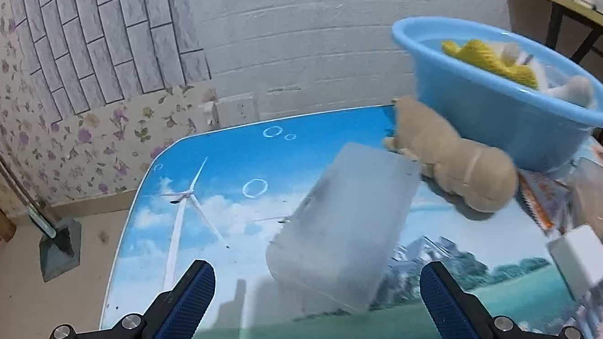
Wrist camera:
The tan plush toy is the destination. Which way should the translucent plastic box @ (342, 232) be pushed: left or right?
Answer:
right
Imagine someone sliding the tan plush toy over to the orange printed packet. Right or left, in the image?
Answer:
right
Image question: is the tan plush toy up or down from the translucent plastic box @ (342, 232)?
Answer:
up
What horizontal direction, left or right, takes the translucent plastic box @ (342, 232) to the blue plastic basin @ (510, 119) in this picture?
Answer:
right
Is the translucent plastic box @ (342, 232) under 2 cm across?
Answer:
No.
